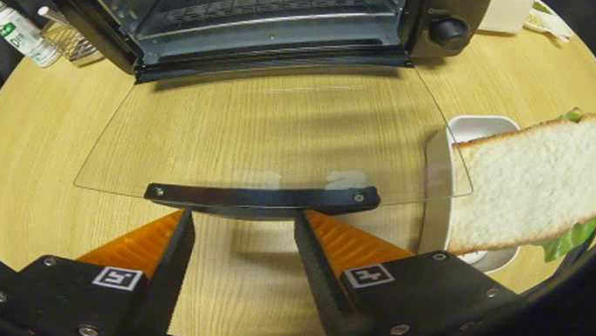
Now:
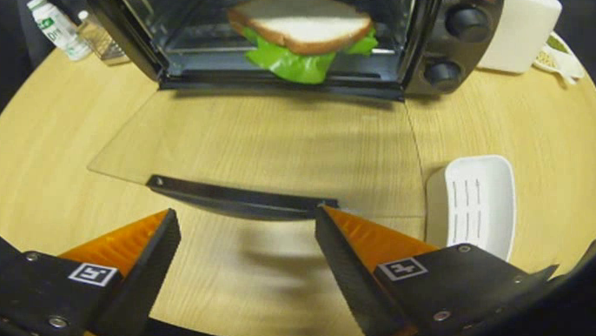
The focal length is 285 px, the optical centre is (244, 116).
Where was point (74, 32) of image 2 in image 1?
[38, 35]
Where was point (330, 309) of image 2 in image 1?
hidden
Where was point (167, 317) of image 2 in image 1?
out of view
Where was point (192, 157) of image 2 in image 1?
[185, 153]
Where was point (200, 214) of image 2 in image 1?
[206, 218]
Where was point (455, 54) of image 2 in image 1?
[459, 10]
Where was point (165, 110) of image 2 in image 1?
[147, 105]
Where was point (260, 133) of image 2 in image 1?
[258, 118]
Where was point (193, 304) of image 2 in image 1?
[218, 320]
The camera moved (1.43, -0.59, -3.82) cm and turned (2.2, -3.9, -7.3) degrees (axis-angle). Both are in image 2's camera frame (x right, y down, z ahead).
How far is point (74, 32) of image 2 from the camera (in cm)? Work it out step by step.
In image 1: (38, 35)
Lens distortion: too large to triangulate
Depth ≈ 51.2 cm
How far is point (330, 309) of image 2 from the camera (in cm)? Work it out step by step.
In image 1: hidden, so can't triangulate
Depth ≈ 18.0 cm
